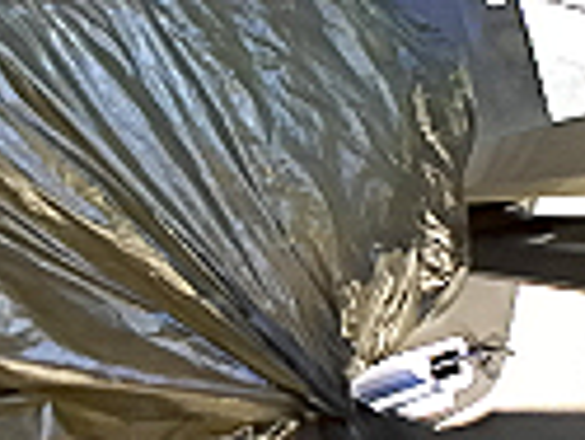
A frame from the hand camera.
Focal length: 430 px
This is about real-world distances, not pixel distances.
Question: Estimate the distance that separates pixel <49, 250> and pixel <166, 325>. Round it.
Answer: Roughly 2 inches

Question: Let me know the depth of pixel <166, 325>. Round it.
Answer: Roughly 5 inches

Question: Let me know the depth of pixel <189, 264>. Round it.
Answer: Roughly 5 inches

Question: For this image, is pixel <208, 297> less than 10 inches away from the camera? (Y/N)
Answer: Y

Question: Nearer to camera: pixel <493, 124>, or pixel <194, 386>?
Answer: Pixel <194, 386>

